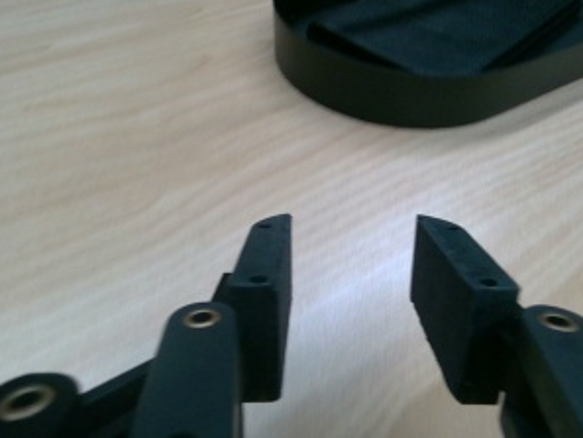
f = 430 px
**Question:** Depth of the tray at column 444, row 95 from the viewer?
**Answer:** It's roughly 0.196 metres from the lens.

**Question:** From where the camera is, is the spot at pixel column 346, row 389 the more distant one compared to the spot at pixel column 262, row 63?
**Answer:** No.

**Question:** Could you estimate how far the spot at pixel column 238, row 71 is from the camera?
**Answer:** Approximately 0.243 metres.

